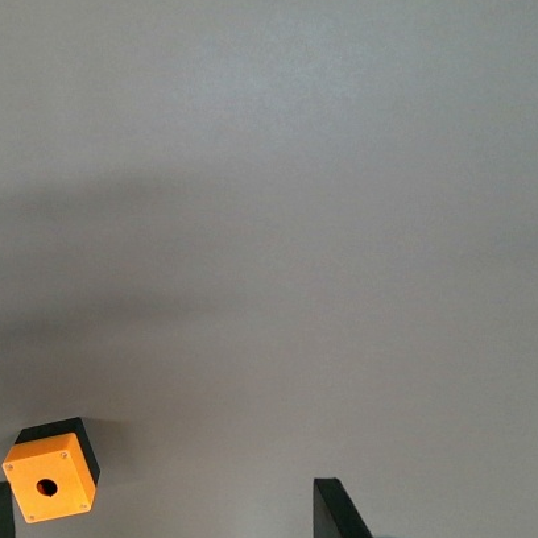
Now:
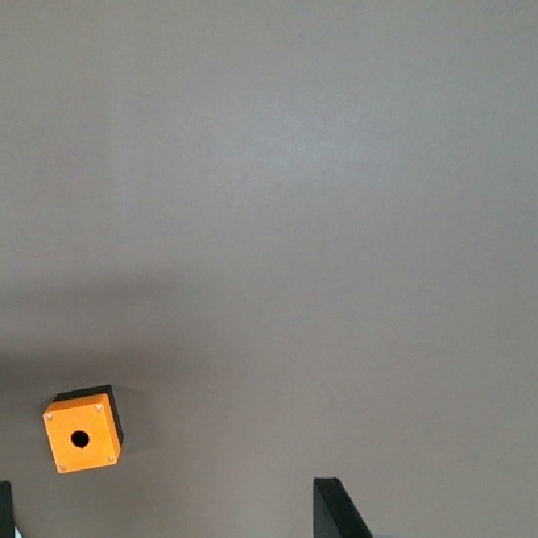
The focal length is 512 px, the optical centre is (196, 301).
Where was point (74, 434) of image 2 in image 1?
[40, 483]
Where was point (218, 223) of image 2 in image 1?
[191, 230]
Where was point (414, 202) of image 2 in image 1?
[428, 193]
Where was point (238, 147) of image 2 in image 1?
[210, 136]
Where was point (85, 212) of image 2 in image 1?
[29, 226]
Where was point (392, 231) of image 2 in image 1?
[401, 229]
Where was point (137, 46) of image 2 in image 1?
[74, 12]
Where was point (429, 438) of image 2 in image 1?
[441, 454]
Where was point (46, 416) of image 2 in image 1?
[6, 465]
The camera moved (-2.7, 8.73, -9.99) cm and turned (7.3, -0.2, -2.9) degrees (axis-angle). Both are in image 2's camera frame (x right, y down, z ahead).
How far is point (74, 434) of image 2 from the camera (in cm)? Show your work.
Same point in image 1: (40, 483)
Lens distortion: small
With the camera's turn undone = (40, 483) rotated by (-7.3, 0.2, 2.9) degrees = (22, 551)
Shift in y = 551 - 434 = 117 px
Pixels from centre = 551 - 301 = 250 px
Depth = (focal length · move down - pixels from centre · move ahead) / shift = (512 · 8.73 - 250 · (-9.99)) / 117 = (4469.76 - (-2497.5)) / 117 = 6967.26 / 117 = 59.5 cm
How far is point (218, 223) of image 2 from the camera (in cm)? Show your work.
Same point in image 1: (191, 230)
Lens distortion: small
With the camera's turn undone = (191, 230) rotated by (-7.3, 0.2, 2.9) degrees = (195, 296)
Shift in y = 296 - 223 = 73 px
Pixels from centre = 296 - 301 = -5 px
Depth = (focal length · move down - pixels from centre · move ahead) / shift = (512 · 8.73 - (-5) · (-9.99)) / 73 = (4469.76 - 49.95) / 73 = 4419.81 / 73 = 60.5 cm
